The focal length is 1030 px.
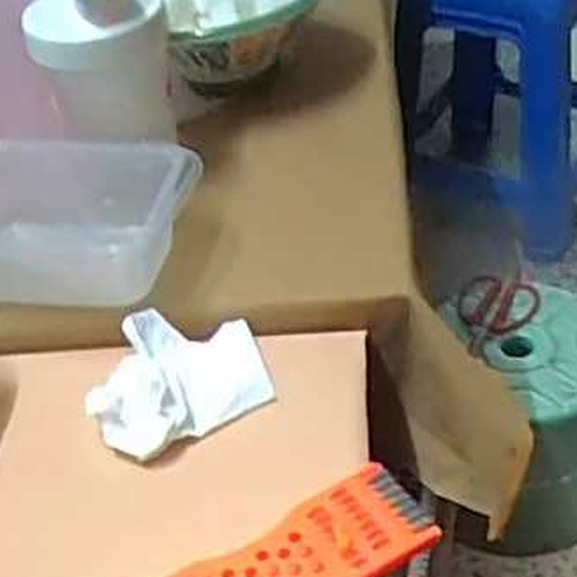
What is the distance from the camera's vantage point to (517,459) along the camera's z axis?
2.120 feet

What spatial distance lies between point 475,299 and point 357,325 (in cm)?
73.9

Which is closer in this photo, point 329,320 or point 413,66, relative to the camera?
point 329,320

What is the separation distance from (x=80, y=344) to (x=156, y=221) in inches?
3.69

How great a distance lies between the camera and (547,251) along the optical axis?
194.1 centimetres

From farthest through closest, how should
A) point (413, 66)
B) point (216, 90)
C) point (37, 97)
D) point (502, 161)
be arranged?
point (502, 161), point (413, 66), point (216, 90), point (37, 97)

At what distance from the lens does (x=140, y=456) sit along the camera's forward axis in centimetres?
57.5

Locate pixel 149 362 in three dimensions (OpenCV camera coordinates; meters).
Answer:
(-0.079, 0.042, 0.585)

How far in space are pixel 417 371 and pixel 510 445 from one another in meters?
0.075

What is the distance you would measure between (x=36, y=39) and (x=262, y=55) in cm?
19.4

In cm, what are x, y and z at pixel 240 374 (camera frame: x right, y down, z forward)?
(-2.8, 5.1, 61.2)

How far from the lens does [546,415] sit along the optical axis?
123.9 cm

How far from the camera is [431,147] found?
6.620 ft

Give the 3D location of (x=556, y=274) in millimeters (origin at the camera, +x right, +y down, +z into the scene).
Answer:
(476, -25, 1826)

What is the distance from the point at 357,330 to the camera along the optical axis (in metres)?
0.649

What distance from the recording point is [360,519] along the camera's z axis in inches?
20.73

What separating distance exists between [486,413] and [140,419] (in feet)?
0.731

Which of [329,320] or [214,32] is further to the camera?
[214,32]

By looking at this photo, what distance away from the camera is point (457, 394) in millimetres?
657

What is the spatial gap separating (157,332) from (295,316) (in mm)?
87

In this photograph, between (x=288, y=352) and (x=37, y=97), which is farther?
(x=37, y=97)

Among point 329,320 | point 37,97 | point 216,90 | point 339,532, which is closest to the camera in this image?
point 339,532

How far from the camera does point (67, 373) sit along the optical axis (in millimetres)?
636
